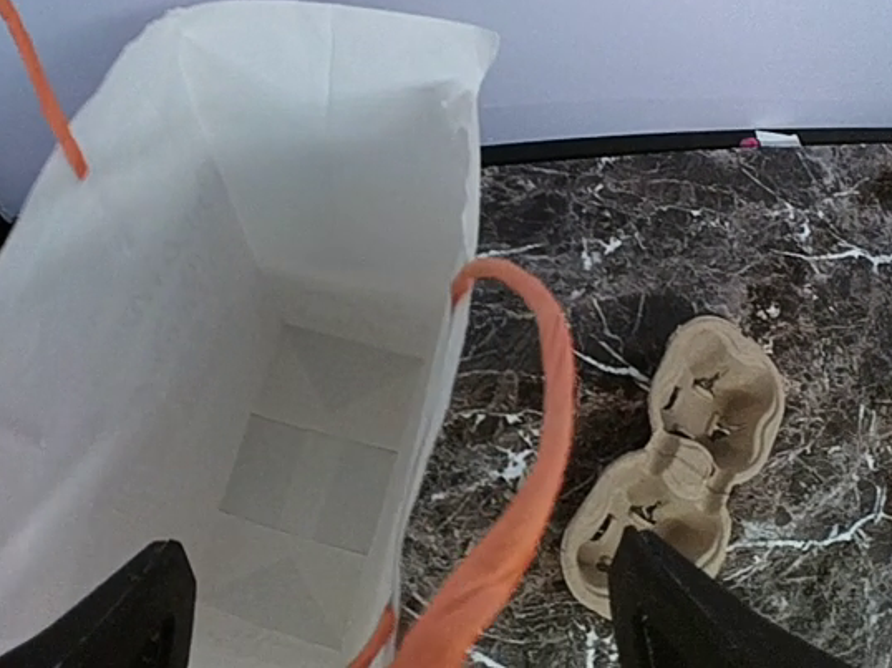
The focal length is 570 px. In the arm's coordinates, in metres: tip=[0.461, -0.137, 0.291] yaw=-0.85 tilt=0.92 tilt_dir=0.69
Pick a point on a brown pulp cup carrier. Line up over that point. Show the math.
Brown pulp cup carrier: at (715, 401)
Spot straight below the gripper: (391, 563)
Error right in the picture ≈ 0.245 m
Error up in the picture ≈ 0.094 m
Picture right, in the arm's axes = (cos(yaw), sin(yaw)) = (cos(-0.85), sin(-0.85)) = (0.660, -0.751)
Picture up, in the arm's axes = (-sin(yaw), cos(yaw)) = (0.751, 0.660)
Move = error right × picture right + error up × picture up = 0.245 × (0.660, -0.751) + 0.094 × (0.751, 0.660) = (0.232, -0.122) m
Goal = tip + move = (0.461, -0.137) + (0.232, -0.122) = (0.693, -0.259) m
Distance to move = √(0.232² + (-0.122)²) = 0.262 m
Lined up before moving (within 0.02 m)? 0.262 ≥ 0.02, so no
